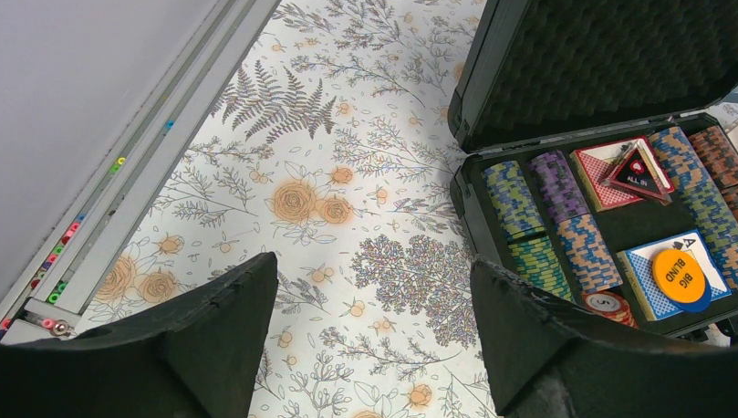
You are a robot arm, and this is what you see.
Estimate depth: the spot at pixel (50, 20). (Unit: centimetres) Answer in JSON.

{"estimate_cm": 30.3}

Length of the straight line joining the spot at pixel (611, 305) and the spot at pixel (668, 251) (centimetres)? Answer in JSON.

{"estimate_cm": 7.7}

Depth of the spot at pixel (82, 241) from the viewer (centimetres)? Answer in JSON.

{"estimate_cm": 37.2}

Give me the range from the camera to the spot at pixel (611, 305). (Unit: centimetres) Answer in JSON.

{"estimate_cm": 33.8}

